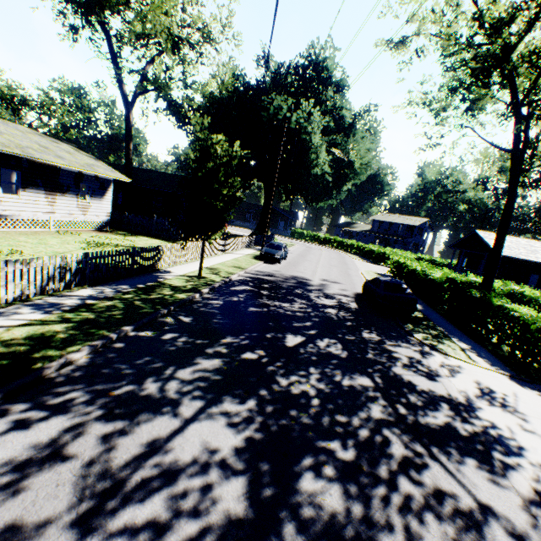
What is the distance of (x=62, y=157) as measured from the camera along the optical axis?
726 inches

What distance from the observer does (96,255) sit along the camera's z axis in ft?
33.6

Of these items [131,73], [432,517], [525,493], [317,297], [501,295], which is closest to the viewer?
[432,517]

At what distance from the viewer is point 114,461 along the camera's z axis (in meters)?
3.86

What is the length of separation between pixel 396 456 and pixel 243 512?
118 inches

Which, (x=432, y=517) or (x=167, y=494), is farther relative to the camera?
(x=432, y=517)

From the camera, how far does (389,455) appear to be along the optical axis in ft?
16.1

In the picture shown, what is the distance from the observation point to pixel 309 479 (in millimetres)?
4152

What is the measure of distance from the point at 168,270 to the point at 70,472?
36.4 feet

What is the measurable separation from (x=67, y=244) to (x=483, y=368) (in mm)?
20967

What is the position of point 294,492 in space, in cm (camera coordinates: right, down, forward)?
(35, 321, 391)

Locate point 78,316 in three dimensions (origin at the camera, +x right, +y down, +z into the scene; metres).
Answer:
(-5.37, 1.29, 7.55)

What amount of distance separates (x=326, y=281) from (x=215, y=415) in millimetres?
15948

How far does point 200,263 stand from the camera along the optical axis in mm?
14008

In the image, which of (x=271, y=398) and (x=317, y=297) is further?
(x=317, y=297)

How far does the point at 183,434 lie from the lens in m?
4.52

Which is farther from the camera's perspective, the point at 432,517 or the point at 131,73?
the point at 131,73

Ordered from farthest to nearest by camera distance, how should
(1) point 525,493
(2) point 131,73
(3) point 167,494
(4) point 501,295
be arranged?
(2) point 131,73, (4) point 501,295, (1) point 525,493, (3) point 167,494

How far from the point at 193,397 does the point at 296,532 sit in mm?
2846

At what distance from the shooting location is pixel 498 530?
12.9 ft

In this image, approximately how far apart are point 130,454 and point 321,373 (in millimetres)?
4722

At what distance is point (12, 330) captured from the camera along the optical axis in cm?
632

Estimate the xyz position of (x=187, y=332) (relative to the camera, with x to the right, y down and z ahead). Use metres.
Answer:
(-2.49, 1.86, 8.08)
